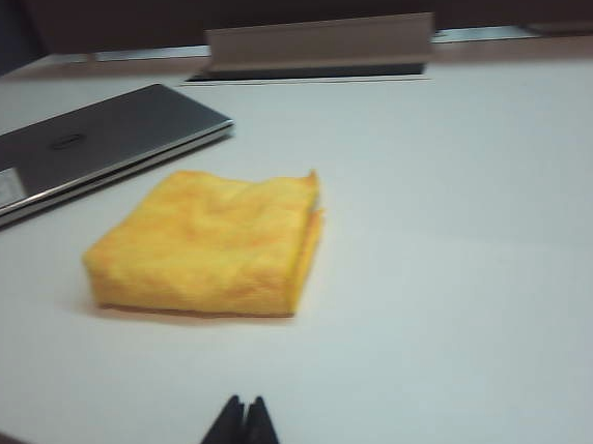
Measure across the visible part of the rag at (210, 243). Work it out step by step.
Physical size ≈ 15.8 cm
Endpoints: (96, 242), (315, 244)
Size in the image = √((315 − 96)² + (244 − 242)²) = 219 px
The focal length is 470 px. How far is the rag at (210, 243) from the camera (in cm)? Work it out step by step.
Depth = focal length × physical size / size in the image = 470 × 15.8 / 219 = 33.9 cm
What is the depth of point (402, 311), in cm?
28.7
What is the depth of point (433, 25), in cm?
70.3
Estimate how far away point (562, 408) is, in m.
0.222
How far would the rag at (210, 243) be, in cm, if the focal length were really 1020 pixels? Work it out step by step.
Depth = focal length × physical size / size in the image = 1020 × 15.8 / 219 = 73.6 cm
